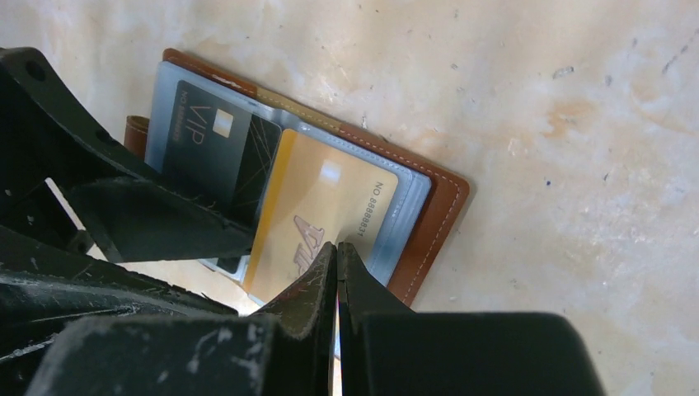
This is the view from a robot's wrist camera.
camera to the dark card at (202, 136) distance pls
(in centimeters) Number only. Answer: 16.8
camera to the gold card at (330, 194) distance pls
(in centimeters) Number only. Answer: 15.0
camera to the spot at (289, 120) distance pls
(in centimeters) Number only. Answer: 15.2
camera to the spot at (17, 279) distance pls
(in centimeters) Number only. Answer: 10.0
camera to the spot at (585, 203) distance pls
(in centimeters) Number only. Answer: 12.0
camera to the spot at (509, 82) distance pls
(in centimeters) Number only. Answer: 12.2
